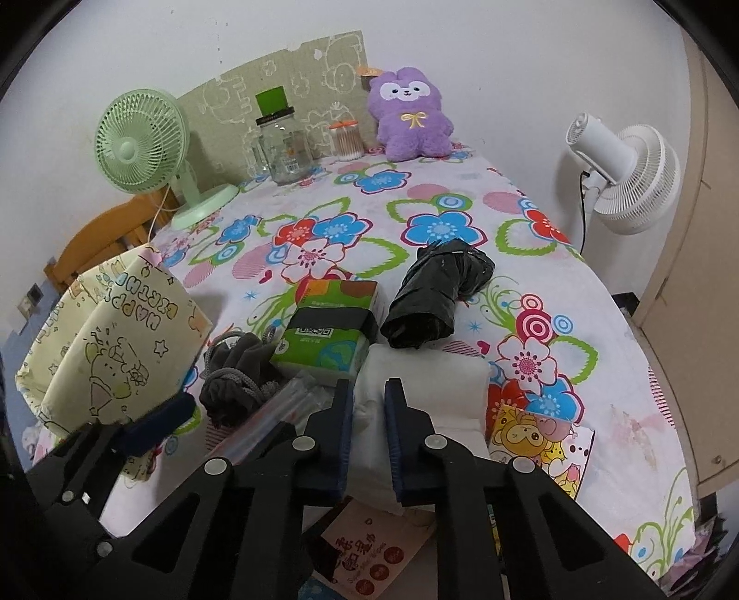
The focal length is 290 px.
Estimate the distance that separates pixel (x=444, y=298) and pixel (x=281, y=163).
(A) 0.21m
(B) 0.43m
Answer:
B
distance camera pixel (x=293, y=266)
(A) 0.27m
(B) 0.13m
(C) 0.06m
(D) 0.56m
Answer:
A
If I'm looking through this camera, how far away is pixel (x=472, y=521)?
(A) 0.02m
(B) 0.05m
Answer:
B
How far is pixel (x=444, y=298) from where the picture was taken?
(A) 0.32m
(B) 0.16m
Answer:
B
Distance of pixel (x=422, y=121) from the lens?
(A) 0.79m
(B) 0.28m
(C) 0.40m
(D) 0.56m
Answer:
C
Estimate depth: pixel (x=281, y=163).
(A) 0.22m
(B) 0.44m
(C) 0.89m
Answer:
B
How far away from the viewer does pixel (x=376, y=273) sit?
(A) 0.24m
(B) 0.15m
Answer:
A
